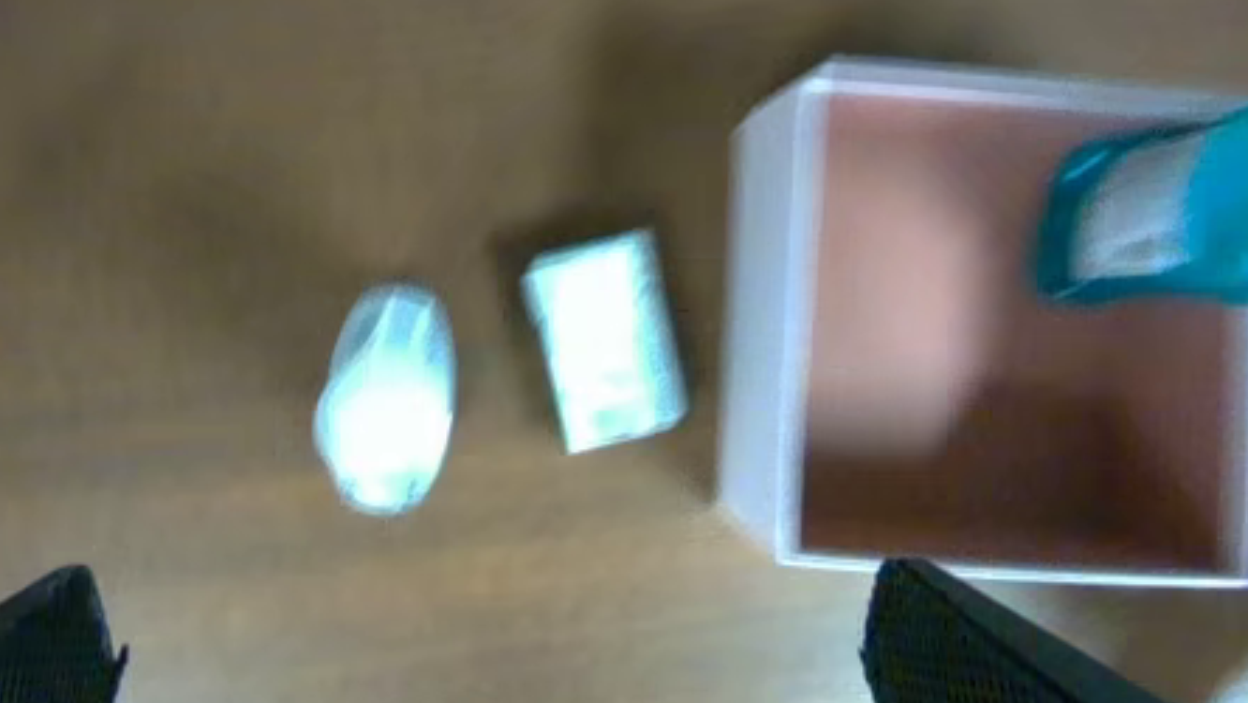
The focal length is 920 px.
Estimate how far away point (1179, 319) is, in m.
0.40
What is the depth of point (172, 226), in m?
0.43
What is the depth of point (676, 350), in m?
0.44
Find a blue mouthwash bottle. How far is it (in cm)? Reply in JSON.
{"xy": [1224, 212], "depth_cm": 32.4}
